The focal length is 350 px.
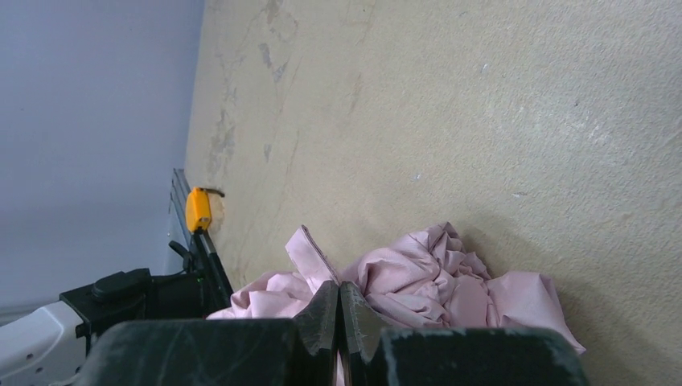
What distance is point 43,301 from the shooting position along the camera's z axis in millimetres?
645

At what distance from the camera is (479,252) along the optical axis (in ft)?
0.486

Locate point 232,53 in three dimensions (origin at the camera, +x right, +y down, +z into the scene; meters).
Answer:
(-0.137, -0.173, 0.417)

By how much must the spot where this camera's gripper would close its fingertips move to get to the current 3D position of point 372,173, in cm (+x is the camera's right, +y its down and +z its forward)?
(1.7, -5.0, 5.9)

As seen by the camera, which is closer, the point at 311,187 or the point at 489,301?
the point at 489,301

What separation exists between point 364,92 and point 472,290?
136mm

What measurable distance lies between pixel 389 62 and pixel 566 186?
0.116 m

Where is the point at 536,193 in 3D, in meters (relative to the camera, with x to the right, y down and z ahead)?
(0.071, -0.002, 0.129)

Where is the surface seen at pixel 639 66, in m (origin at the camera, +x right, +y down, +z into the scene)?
(0.089, -0.040, 0.105)

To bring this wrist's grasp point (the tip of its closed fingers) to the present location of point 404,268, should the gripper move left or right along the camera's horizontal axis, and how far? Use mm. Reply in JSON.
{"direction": "right", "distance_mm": 23}

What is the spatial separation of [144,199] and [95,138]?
0.139 metres

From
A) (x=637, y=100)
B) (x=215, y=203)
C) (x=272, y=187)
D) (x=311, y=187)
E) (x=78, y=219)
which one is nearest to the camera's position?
(x=637, y=100)

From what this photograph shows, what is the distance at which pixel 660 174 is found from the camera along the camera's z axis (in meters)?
0.101

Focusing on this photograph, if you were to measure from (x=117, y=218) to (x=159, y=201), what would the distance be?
78 millimetres

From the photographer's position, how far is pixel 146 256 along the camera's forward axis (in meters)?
0.714

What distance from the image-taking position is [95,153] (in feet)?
1.891

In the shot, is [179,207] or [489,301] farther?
[179,207]

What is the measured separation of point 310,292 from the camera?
0.511 ft

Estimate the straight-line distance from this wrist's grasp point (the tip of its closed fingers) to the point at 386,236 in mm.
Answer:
57

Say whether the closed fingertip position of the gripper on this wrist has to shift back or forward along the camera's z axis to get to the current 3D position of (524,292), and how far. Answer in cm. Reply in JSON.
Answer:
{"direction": "back", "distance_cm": 3.0}

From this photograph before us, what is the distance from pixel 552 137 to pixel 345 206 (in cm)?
13.0

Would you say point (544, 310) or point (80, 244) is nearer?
point (544, 310)

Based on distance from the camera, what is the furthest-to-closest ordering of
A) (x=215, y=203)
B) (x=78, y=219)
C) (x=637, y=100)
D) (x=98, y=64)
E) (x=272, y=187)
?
1. (x=78, y=219)
2. (x=98, y=64)
3. (x=215, y=203)
4. (x=272, y=187)
5. (x=637, y=100)

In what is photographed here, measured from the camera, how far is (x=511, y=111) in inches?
5.42

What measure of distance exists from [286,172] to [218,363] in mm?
272

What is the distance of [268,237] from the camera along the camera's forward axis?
32.6 centimetres

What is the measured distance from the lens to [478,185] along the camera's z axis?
149 mm
